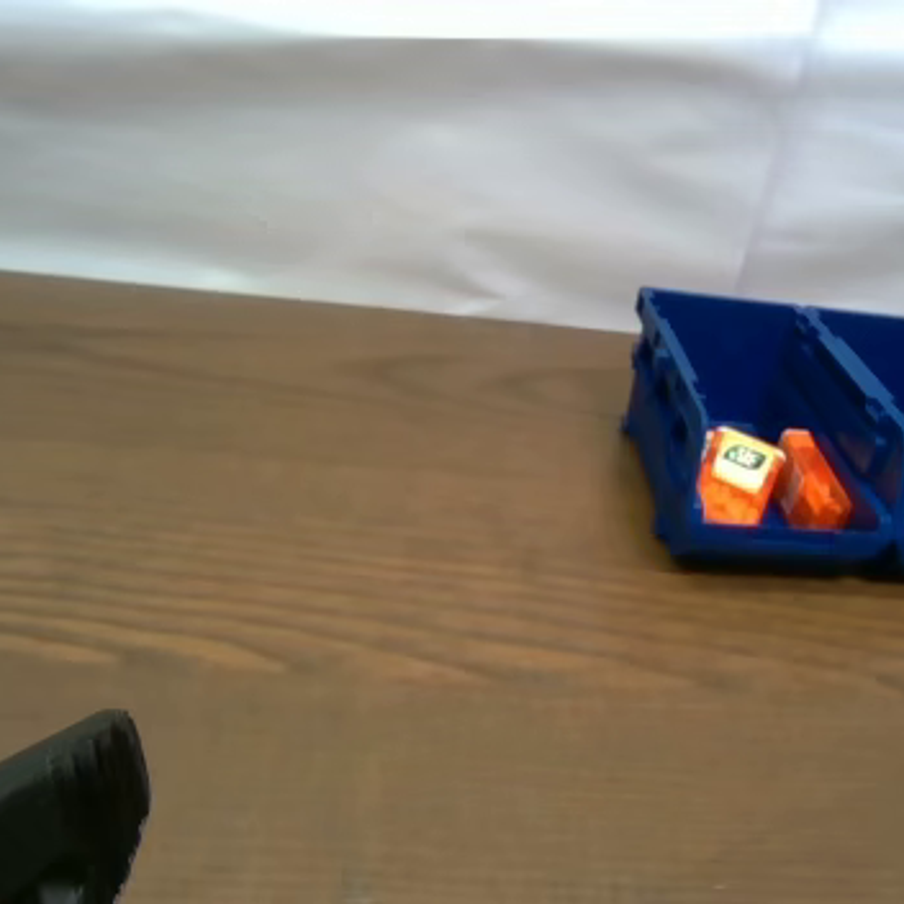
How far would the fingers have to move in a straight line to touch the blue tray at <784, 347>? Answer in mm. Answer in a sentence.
It's 428 millimetres.
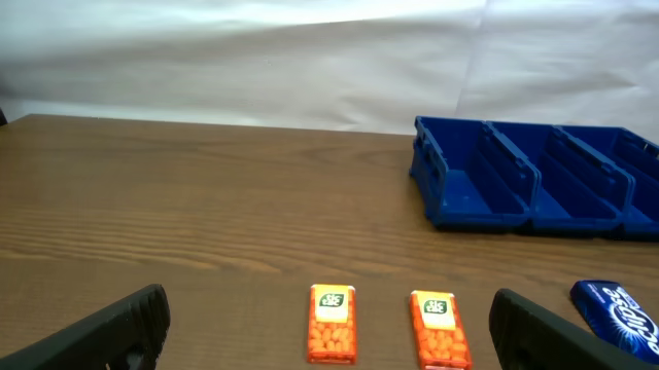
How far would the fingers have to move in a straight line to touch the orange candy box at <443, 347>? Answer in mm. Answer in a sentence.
It's 204 millimetres.
